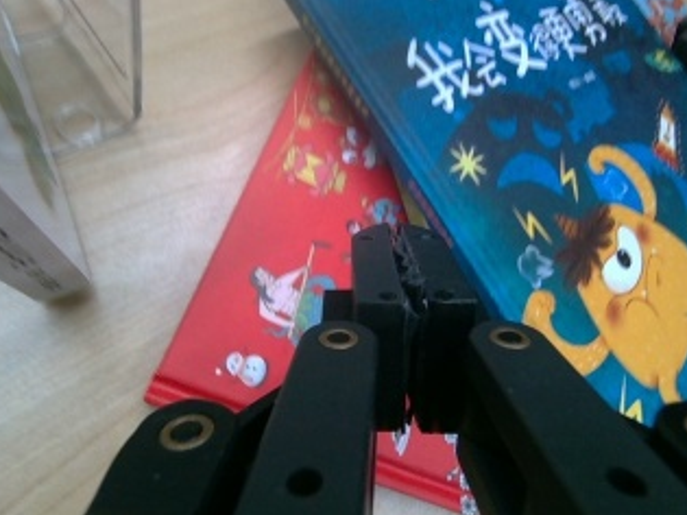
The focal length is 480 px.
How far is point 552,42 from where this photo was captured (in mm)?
233

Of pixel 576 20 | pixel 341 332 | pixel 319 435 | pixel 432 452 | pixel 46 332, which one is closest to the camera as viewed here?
pixel 319 435

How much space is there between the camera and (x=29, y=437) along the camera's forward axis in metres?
0.138

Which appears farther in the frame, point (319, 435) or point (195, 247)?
point (195, 247)

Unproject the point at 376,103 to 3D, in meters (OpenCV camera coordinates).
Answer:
(0.012, -0.058, 0.178)

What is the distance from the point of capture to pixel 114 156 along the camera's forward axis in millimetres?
170

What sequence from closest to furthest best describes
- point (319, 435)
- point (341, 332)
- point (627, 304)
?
1. point (319, 435)
2. point (341, 332)
3. point (627, 304)

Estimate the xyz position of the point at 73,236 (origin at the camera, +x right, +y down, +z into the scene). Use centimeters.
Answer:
(-8.3, -0.6, 14.5)

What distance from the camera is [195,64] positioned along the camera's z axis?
0.191 metres

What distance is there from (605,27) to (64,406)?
1.006ft

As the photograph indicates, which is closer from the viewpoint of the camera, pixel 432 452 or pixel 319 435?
pixel 319 435

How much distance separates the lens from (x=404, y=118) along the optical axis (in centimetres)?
18.1

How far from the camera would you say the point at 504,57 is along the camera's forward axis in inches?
8.46

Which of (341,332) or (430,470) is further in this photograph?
(430,470)

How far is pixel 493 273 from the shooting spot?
0.173m

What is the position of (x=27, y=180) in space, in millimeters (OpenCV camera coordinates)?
(-69, -17, 104)

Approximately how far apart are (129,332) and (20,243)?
62 millimetres

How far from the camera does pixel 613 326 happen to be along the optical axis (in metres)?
0.186

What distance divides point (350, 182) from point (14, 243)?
0.117 metres

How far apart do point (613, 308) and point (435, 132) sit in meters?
0.101

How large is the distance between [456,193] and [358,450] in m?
0.141

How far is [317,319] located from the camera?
0.166 meters

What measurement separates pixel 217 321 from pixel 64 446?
0.186ft
